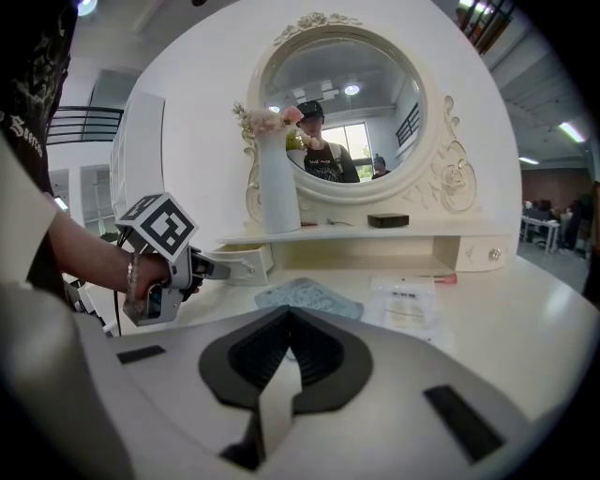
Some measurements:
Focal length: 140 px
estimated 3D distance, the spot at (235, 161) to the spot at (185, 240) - 388 millimeters
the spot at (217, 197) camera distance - 495 millimeters
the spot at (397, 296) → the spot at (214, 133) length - 730 millimeters
